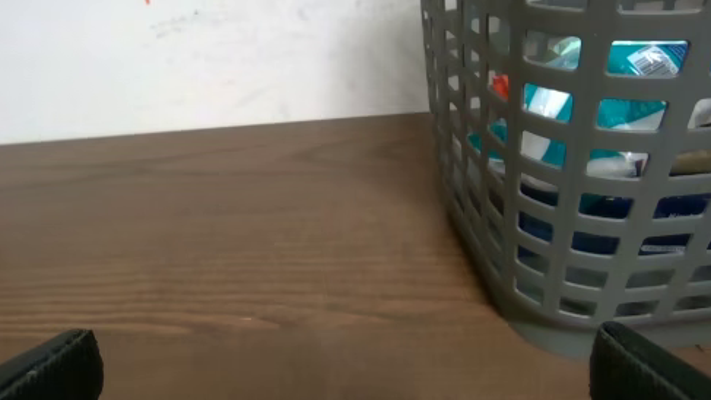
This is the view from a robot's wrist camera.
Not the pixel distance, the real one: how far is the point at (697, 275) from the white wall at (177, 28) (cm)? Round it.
55 centimetres
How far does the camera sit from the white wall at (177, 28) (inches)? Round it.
22 inches
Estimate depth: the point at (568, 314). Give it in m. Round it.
0.27 metres
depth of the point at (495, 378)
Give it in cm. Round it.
28 centimetres
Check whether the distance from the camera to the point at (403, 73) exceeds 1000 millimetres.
No
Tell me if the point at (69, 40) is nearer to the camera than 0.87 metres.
Yes
